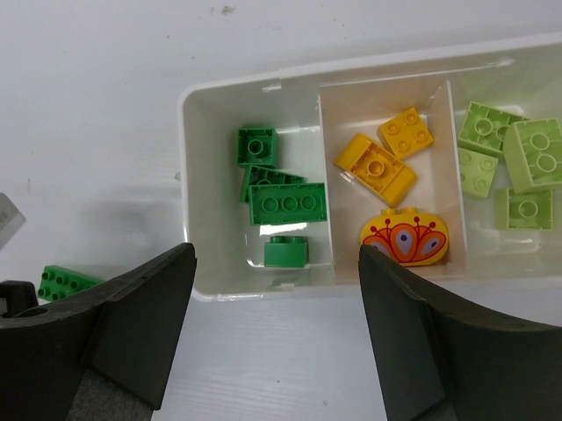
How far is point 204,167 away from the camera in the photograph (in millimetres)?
248

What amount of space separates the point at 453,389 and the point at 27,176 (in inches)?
16.45

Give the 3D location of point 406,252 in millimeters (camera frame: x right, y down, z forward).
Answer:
(86, 33, 253)

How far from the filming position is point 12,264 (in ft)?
1.132

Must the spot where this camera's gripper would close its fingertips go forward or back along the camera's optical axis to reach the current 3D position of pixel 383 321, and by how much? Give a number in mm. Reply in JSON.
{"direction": "back", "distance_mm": 38}

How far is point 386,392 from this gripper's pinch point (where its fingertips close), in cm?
6.8

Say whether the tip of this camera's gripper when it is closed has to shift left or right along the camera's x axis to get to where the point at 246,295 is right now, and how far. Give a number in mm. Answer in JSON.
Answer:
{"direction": "left", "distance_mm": 21}

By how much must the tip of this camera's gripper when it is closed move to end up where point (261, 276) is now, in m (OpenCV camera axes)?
(-0.017, 0.039, 0.143)

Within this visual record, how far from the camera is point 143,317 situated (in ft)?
0.323

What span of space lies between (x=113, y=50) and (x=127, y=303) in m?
0.341

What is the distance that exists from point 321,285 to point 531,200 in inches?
6.81

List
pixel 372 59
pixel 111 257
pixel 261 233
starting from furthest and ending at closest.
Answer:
pixel 111 257 > pixel 261 233 > pixel 372 59

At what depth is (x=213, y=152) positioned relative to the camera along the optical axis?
26.5 cm

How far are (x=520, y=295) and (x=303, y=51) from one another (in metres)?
0.275

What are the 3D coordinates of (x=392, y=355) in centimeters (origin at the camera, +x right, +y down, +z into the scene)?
(3.0, 4.3, 10.0)

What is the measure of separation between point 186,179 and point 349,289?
0.408 feet

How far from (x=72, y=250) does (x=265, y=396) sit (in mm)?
231

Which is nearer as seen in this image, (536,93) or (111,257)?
(536,93)

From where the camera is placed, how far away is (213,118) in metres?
0.258

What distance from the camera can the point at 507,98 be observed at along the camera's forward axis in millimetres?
264

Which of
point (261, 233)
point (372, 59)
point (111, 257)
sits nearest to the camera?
point (372, 59)

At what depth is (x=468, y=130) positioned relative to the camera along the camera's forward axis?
0.860ft

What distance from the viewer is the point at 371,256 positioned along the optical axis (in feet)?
0.421

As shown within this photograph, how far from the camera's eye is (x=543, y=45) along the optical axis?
0.639 ft

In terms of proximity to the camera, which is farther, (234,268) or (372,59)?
(234,268)

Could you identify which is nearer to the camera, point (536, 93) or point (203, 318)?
point (536, 93)

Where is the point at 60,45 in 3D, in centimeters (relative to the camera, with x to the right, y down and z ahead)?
(-23.8, -16.9, 35.4)
